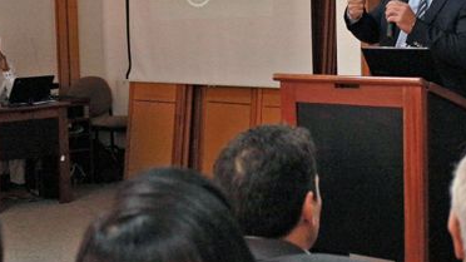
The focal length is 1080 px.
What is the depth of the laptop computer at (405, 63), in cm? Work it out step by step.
Endpoints: (363, 58), (436, 67)
True span ≈ 27.6 cm
Span in pixels = √((436 - 363)² + (67 - 58)²) = 74 px
Distance from the camera = focal length · true span / span in pixels = 1080 · 27.6 / 74 = 402.8 cm
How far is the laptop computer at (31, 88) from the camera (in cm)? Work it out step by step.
Endpoints: (10, 91), (54, 88)
True span ≈ 33.9 cm
Span in pixels = √((54 - 10)² + (91 - 88)²) = 44 px
Distance from the camera = focal length · true span / span in pixels = 1080 · 33.9 / 44 = 832.1 cm
